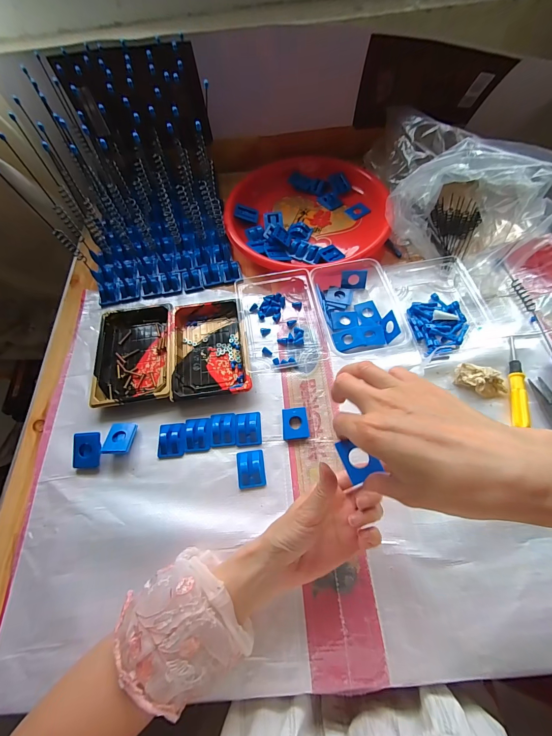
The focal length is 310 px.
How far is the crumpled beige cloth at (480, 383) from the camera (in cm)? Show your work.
Edges: (455, 368), (507, 392)
Physical size ≈ 7.6 cm
Size in pixels = √((507 − 455)² + (392 − 368)²) = 57 px
Distance from the camera = focal length × physical size ÷ size in pixels = 310 × 7.6 ÷ 57 = 41.3 cm
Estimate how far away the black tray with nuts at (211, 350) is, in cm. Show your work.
Edges: (211, 302), (211, 396)
Physical size ≈ 13.9 cm
Size in pixels = 396 − 302 = 94 px
Distance from the camera = focal length × physical size ÷ size in pixels = 310 × 13.9 ÷ 94 = 45.8 cm
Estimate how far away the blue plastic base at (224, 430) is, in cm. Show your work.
Edges: (223, 413), (223, 447)
Physical size ≈ 4.4 cm
Size in pixels = 447 − 413 = 34 px
Distance from the camera = focal length × physical size ÷ size in pixels = 310 × 4.4 ÷ 34 = 40.1 cm
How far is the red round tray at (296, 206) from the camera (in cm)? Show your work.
Edges: (222, 217), (388, 217)
Physical size ≈ 30.8 cm
Size in pixels = 388 − 222 = 166 px
Distance from the camera = focal length × physical size ÷ size in pixels = 310 × 30.8 ÷ 166 = 57.5 cm
